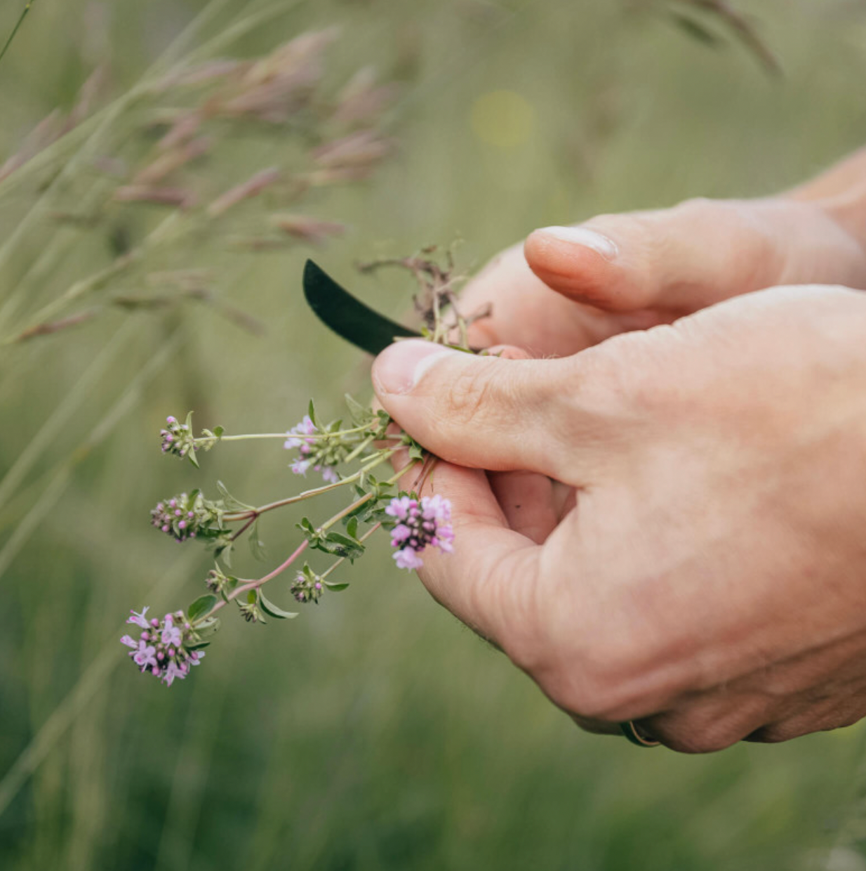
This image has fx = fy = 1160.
**How far is the wild thyme sprig at (330, 534) from the thin green stem at (302, 548)? (in cm) A rough figure will do.**
roughly 1 centimetre

**In this picture, how far from the camera is the curved blade at (349, 312)? (in cm) A rough figure will do.**
roughly 31 centimetres

**what is distance of the wild thyme sprig at (330, 534) to the camera
(in cm) A rough figure will do.**
roughly 26 centimetres

**Report the depth value at the thin green stem at (302, 548). (in cm) A rough figure will do.**
roughly 27 centimetres

**How far from the camera would you say the purple flower at (165, 646) is? (in cm) A rough figure will do.**
roughly 25 centimetres

